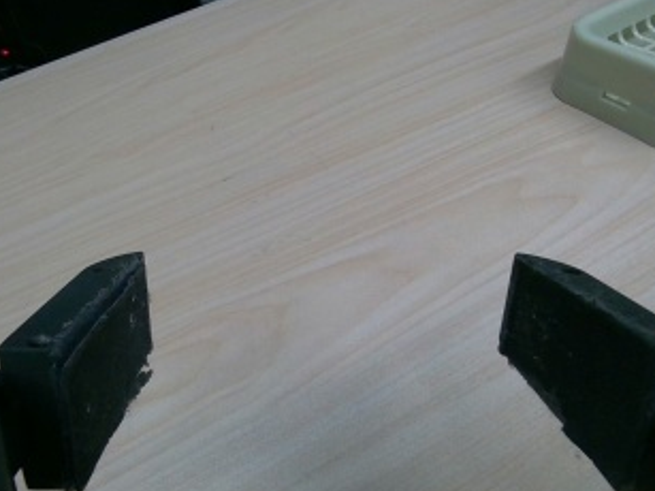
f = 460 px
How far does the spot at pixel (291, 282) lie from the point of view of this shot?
about 19.8 cm

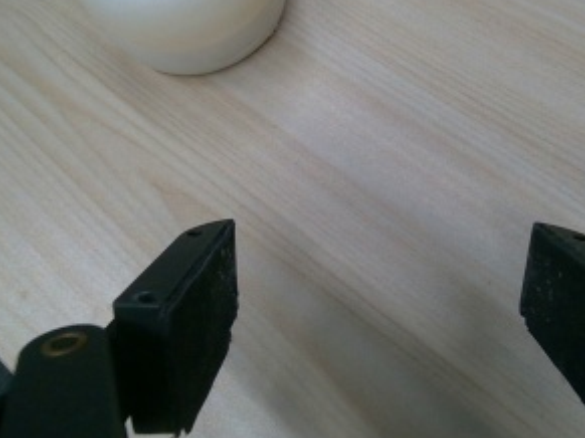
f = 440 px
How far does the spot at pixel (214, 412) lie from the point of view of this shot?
about 12.3 cm

